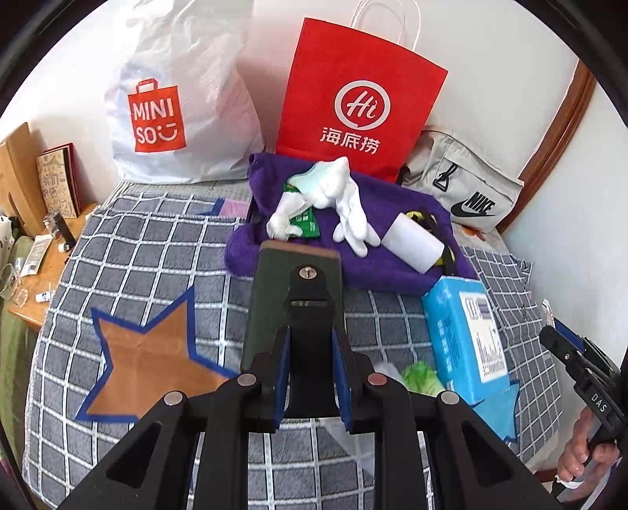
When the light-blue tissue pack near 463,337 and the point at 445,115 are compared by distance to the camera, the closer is the light-blue tissue pack near 463,337.
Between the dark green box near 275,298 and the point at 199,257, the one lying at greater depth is the point at 199,257.
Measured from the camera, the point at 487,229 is 47.8 cm away.
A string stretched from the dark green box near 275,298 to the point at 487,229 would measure 56.6 cm.
